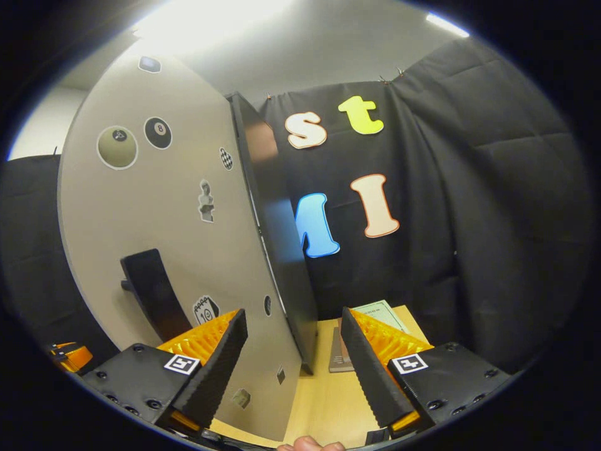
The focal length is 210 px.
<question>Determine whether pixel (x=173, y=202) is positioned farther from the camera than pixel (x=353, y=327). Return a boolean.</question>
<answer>True</answer>
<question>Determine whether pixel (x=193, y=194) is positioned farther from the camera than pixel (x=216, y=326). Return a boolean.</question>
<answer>True</answer>
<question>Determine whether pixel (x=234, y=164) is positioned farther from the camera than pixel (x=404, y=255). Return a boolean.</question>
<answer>False</answer>
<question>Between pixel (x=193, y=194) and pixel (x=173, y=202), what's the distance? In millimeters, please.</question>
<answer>Approx. 40 millimetres.</answer>
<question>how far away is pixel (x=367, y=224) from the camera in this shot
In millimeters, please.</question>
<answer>Approx. 847 millimetres.</answer>
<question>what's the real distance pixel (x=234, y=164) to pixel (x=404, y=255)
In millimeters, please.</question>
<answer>Approx. 827 millimetres.</answer>
